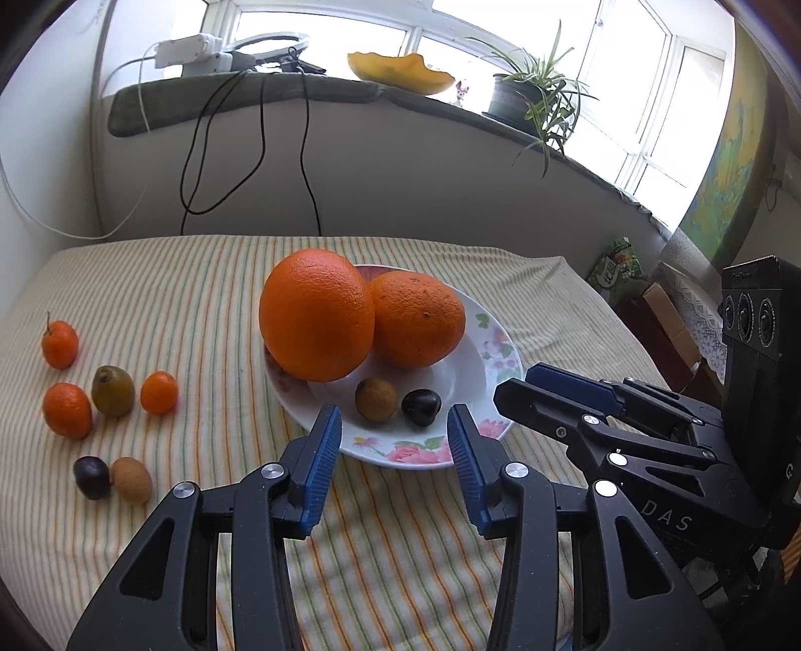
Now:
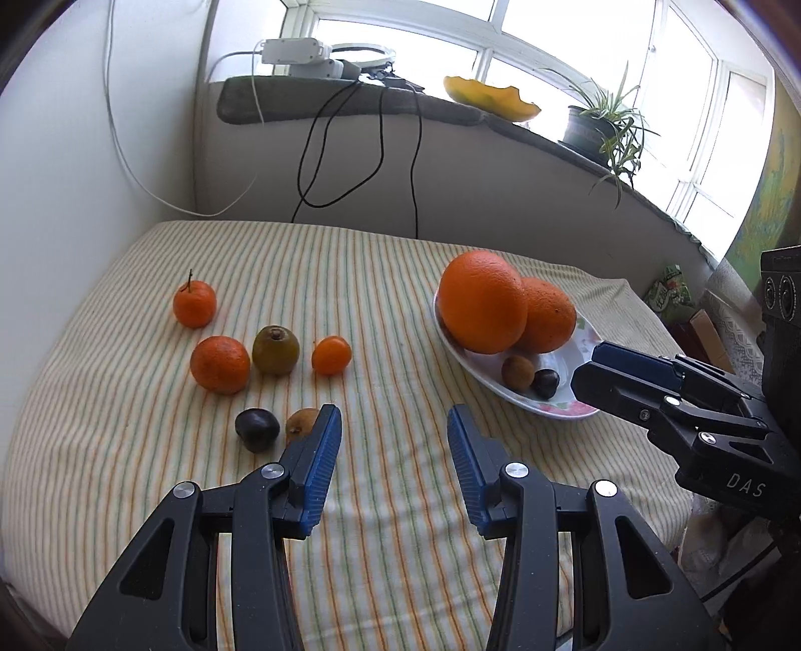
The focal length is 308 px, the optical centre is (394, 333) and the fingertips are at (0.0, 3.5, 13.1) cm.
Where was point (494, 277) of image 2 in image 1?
[311, 286]
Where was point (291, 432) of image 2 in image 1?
[111, 482]
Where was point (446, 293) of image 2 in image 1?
[264, 310]
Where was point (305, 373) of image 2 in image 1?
[140, 413]
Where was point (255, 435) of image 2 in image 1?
[87, 483]
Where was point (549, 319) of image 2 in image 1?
[415, 327]
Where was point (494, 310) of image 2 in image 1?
[311, 330]
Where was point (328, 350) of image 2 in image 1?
[152, 389]
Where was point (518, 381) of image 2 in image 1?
[373, 412]
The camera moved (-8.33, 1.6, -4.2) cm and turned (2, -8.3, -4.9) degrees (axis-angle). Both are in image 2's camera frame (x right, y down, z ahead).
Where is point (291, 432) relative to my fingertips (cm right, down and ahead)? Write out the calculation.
In image 1: (111, 482)
Lens distortion: too large to triangulate
Depth ≈ 15.2 cm
Right of the camera ≈ -5.5 cm
Down from the camera ≈ 5.3 cm
Offset = (right, down, depth) - fingertips = (-5.5, 5.3, 15.2) - (0.0, 3.5, 13.1) = (-5.5, 1.8, 2.1) cm
Between the fingers? no
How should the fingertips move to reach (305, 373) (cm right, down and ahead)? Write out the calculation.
In image 1: (140, 413)
Lens distortion: too large to triangulate
Depth ≈ 20.6 cm
Right of the camera ≈ -6.2 cm
Down from the camera ≈ 2.8 cm
Offset = (right, down, depth) - fingertips = (-6.2, 2.8, 20.6) - (0.0, 3.5, 13.1) = (-6.2, -0.7, 7.5) cm
Between the fingers? no
